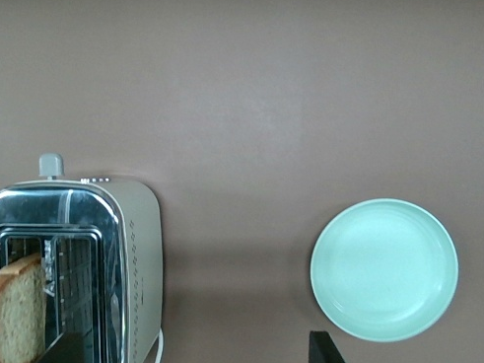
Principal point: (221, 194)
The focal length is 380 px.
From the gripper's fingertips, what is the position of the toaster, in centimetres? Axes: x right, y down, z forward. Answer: -11.6, -2.7, 21.5
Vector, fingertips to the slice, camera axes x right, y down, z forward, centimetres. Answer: -19.3, 5.9, 19.8
